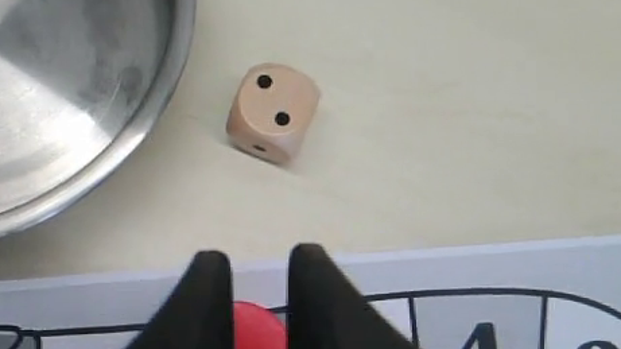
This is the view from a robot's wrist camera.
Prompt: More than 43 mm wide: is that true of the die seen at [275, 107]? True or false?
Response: false

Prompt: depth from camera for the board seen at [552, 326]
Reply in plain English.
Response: It's 252 mm away.

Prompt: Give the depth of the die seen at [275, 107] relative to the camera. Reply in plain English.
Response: Close to 244 mm.

